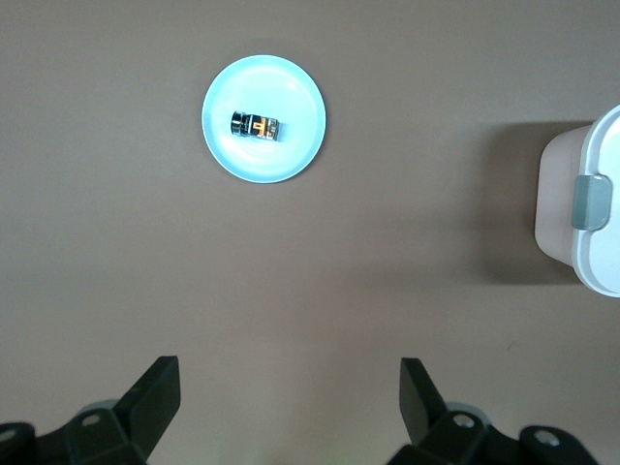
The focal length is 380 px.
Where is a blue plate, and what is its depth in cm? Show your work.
Pixel: (267, 86)
Edges: (263, 55), (263, 182)
Size in the image = 182 - 55 = 127 px
Real size ≈ 18.5 cm
Depth = focal length · real size / size in the image = 380 · 18.5 / 127 = 55.4 cm
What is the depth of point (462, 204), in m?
0.595
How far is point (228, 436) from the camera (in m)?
0.663
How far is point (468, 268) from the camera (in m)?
0.611
